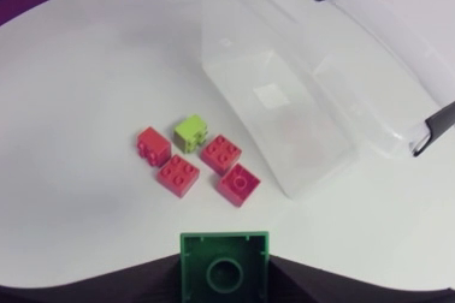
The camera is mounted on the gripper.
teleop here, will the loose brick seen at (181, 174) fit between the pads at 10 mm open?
No
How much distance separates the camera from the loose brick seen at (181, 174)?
0.271 m
